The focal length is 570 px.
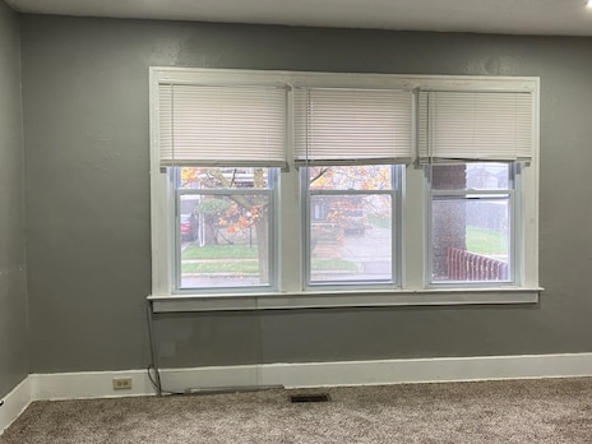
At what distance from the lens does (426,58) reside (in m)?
3.87

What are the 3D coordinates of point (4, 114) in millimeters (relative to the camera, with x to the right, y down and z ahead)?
(-1668, -620, 3409)

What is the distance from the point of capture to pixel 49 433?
10.6ft

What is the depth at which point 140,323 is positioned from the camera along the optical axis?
3.80m

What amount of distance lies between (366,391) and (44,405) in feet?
6.66

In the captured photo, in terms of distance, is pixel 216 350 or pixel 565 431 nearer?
pixel 565 431

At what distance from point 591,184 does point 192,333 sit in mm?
2983

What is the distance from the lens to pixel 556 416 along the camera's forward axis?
3283mm

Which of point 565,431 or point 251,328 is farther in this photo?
point 251,328

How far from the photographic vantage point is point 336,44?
3.82 metres

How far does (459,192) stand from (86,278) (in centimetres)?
257

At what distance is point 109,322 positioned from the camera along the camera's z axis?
3.79m

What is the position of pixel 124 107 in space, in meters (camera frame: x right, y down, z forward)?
(-1.09, -0.73, 3.72)

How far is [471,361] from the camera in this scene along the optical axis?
13.0 ft

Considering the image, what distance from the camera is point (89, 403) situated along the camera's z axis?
3.67 meters

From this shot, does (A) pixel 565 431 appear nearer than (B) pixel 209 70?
Yes

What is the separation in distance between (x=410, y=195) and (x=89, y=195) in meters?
2.10

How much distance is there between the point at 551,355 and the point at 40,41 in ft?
13.2

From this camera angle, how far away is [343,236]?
396 centimetres

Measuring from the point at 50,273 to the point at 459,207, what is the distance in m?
2.76

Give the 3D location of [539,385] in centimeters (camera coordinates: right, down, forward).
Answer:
(166, 112, 381)
